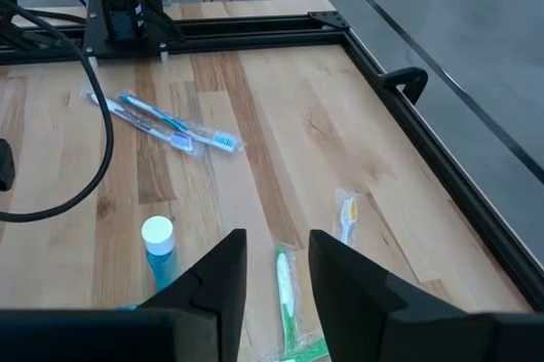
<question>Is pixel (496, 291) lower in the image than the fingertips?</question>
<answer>yes</answer>
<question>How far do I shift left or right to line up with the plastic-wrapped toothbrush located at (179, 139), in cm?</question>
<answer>9.3 cm to the left</answer>
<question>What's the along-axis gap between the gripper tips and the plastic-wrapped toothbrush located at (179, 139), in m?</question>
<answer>0.305 m</answer>
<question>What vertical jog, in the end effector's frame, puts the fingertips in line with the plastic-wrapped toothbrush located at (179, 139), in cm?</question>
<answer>3.5 cm down</answer>
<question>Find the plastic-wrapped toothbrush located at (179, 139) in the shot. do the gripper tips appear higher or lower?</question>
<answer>lower</answer>
